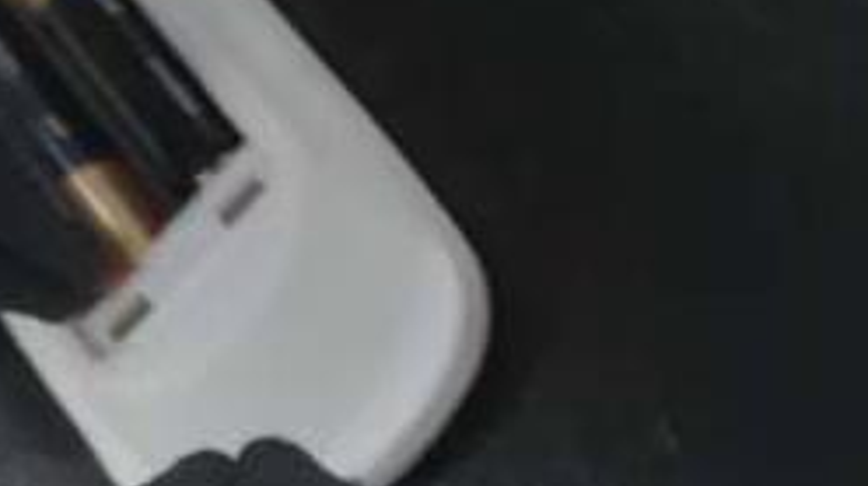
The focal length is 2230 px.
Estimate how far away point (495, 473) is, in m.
0.268
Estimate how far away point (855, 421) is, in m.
0.247
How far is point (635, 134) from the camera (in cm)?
26.3
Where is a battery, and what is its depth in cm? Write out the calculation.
Location: (141, 89)
Endpoints: (59, 68), (137, 8)
Size in the image = sqrt((137 - 59)^2 + (68 - 8)^2) = 98 px
Real size ≈ 1.3 cm
Depth = focal length * real size / size in the image = 2230 * 1.3 / 98 = 29.6 cm
